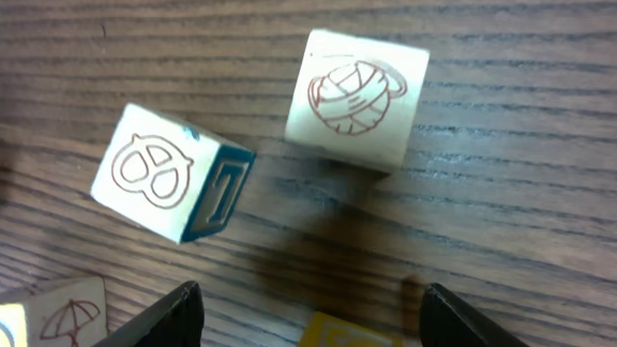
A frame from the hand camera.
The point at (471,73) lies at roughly 10.8 centimetres from the camera.
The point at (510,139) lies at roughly 10.6 centimetres from the camera.
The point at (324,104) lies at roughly 8.5 centimetres from the camera.
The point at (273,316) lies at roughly 11.6 centimetres from the camera.
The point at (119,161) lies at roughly 9.4 centimetres from the camera.
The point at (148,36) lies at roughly 12.8 centimetres from the camera.
